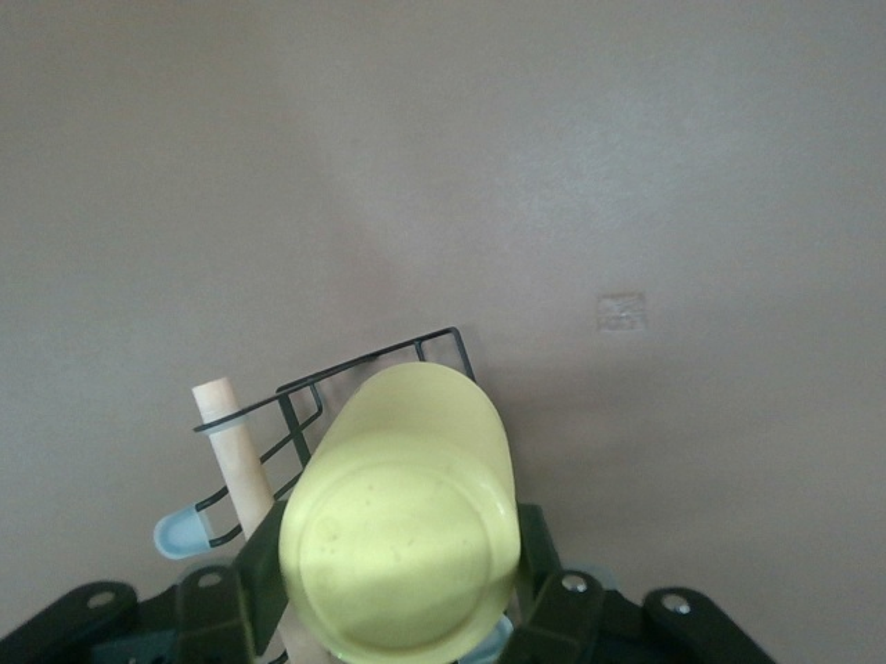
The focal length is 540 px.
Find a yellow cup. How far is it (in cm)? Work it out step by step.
Position in the image: (402, 531)
Opposite edges: (285, 513), (515, 513)
Apparent span = 515 − 285 = 230 px
Actual span ≈ 5.3 cm
Depth = focal length × actual span ÷ apparent span = 540 × 5.3 ÷ 230 = 12.4 cm
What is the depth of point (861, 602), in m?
0.320
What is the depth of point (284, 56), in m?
0.352
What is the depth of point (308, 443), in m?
0.369
